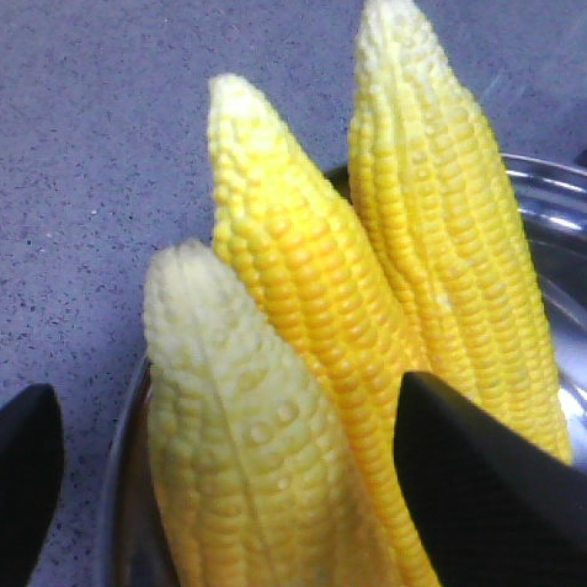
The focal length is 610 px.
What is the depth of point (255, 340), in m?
0.119
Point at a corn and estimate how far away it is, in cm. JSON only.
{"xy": [261, 497], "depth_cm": 12.1}
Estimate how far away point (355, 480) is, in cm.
13.9
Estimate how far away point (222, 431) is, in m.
0.119
